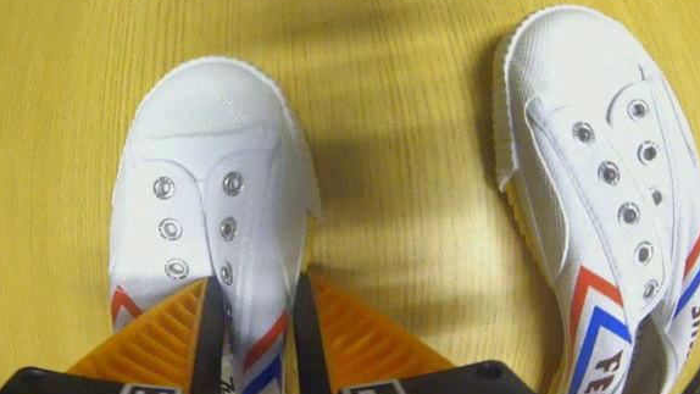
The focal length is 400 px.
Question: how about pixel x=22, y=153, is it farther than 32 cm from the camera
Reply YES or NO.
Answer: NO

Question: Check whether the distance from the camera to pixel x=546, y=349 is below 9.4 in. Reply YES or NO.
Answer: YES

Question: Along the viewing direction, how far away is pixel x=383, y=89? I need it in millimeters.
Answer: 182

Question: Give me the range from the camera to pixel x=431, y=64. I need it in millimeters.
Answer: 180

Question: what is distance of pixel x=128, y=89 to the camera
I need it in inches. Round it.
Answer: 8

